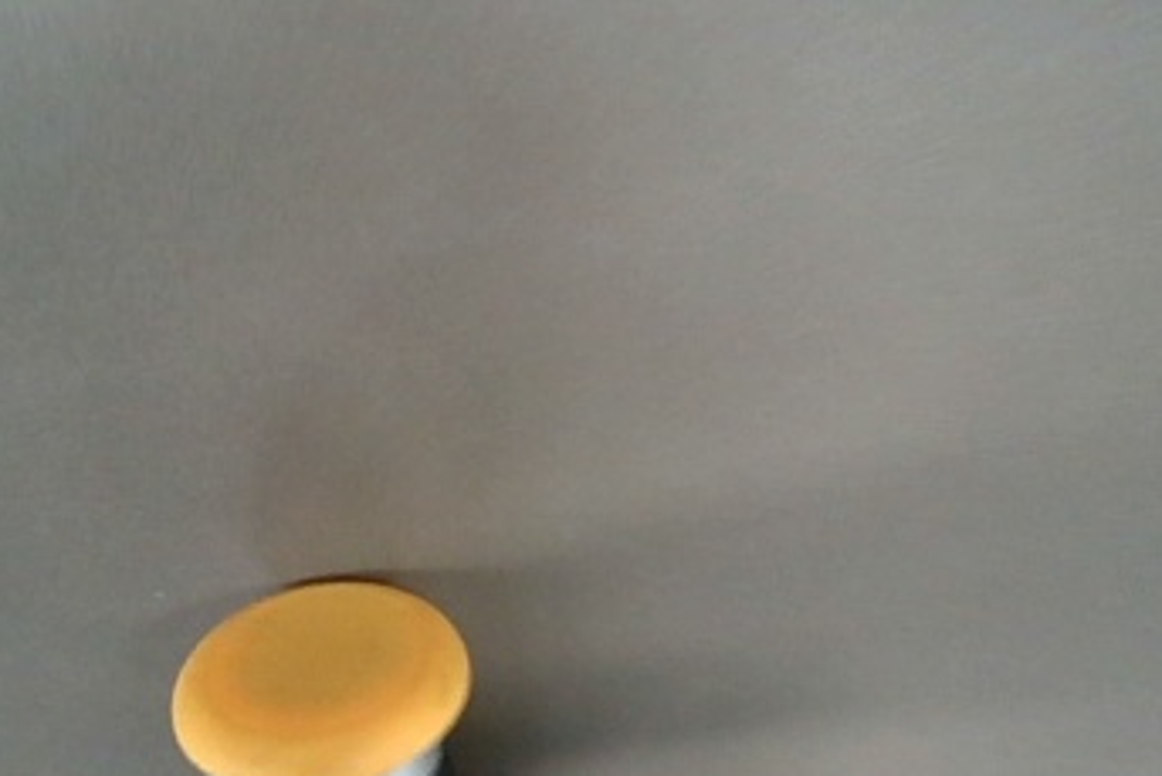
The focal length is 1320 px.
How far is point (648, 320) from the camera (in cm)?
16.8
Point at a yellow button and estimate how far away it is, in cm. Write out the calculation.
Location: (326, 682)
Endpoints: (178, 737), (464, 642)
Size in pixels = √((464 − 178)² + (737 − 642)²) = 301 px
Physical size ≈ 3.9 cm
Depth = focal length × physical size / size in pixels = 1320 × 3.9 / 301 = 17.1 cm
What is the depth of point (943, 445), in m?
0.17
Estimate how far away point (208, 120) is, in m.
0.16
